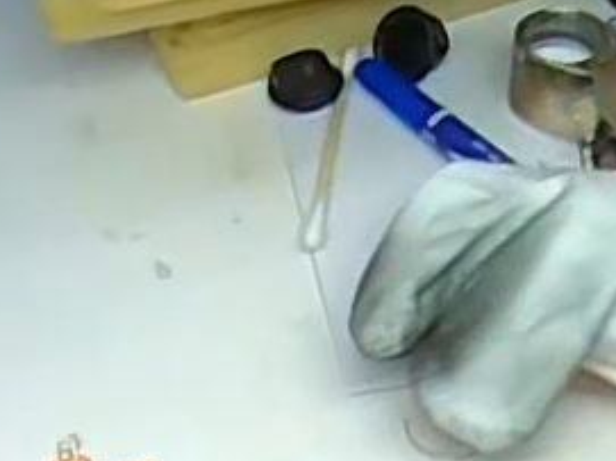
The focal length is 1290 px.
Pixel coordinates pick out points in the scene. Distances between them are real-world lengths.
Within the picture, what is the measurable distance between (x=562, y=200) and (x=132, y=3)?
103 millimetres

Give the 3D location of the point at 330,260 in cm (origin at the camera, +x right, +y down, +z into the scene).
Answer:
(0.5, 0.7, 30.2)

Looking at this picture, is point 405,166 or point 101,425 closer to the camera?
point 101,425

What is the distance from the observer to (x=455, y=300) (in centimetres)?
26.4

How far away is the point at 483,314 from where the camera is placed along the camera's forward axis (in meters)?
0.261

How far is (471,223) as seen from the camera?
269 mm

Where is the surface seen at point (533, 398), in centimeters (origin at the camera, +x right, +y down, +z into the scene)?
(4.4, 3.3, 25.3)

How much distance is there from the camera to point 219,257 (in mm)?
304

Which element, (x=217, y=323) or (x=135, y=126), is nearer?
(x=217, y=323)

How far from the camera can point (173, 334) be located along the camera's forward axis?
291 mm

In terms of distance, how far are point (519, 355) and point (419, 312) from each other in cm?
2.2

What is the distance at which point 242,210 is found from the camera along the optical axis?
12.38 inches

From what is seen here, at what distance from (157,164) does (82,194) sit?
21 mm

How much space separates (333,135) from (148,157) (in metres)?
0.047

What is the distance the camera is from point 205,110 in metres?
0.338

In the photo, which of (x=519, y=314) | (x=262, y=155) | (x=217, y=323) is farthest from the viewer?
(x=262, y=155)

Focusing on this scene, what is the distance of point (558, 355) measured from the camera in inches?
10.03

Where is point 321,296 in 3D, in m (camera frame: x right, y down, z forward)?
(0.003, 0.015, 0.295)

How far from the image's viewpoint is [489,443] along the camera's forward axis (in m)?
0.255

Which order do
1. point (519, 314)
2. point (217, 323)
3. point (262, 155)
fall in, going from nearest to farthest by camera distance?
1. point (519, 314)
2. point (217, 323)
3. point (262, 155)

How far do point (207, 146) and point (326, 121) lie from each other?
3.1cm

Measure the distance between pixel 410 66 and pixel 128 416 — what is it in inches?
4.72

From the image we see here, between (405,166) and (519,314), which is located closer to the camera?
(519,314)
